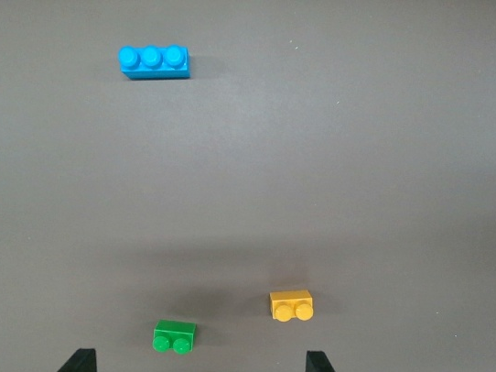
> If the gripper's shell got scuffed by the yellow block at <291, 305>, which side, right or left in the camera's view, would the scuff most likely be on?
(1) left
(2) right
(2) right
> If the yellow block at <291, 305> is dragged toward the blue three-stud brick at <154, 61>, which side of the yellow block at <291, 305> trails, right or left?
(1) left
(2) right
(2) right
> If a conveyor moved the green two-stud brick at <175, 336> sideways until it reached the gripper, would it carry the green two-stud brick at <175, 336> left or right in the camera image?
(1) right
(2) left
(1) right
